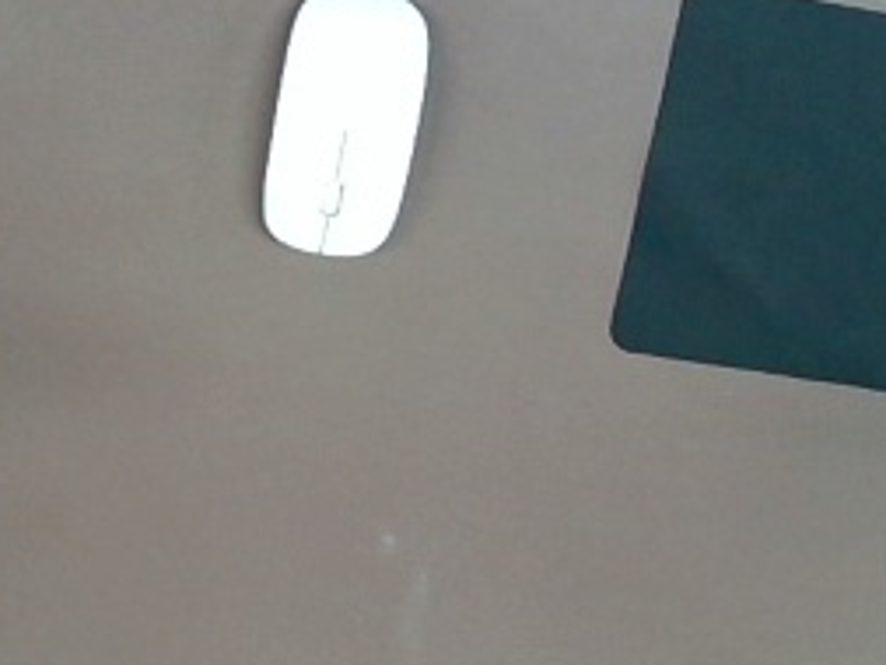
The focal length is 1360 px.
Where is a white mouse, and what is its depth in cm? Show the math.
Pixel: (351, 82)
Endpoints: (279, 108), (414, 134)
Span in pixels = √((414 - 279)² + (134 - 108)²) = 137 px
True span ≈ 5.6 cm
Distance from the camera = focal length × true span / span in pixels = 1360 × 5.6 / 137 = 55.6 cm
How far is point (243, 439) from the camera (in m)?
0.603
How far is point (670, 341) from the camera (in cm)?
59.8
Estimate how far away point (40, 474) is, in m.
0.603
